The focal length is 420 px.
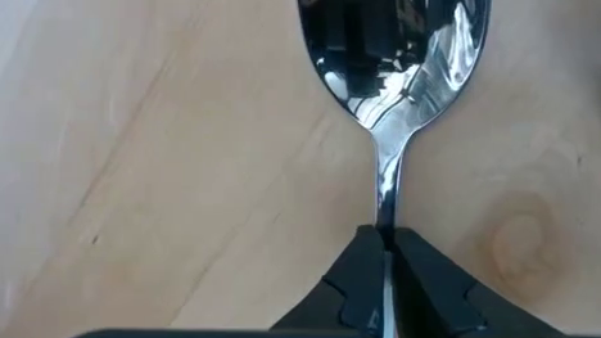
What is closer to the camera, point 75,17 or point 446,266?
point 446,266

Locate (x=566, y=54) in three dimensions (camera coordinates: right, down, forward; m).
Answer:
(0.062, -0.027, 0.092)

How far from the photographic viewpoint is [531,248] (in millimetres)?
98

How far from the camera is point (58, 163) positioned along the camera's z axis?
0.455 feet

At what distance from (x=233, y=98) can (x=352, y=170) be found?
0.126 ft

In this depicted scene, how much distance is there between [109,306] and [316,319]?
10.6 centimetres

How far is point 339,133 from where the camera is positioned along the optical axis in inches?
4.29

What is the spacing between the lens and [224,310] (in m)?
0.13

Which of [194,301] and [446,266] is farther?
[194,301]

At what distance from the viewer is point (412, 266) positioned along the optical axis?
7.5cm

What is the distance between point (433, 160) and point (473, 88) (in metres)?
0.02

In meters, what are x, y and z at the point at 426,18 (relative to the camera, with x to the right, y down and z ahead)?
(0.030, -0.035, 0.095)

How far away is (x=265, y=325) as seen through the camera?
122 mm

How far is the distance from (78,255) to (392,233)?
0.340 feet

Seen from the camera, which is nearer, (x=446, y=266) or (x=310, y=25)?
(x=446, y=266)

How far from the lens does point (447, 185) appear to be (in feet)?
0.34

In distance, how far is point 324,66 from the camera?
0.334ft

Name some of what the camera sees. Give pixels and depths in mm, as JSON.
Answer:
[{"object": "shiny metal spoon", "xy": [393, 13], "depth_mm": 96}]
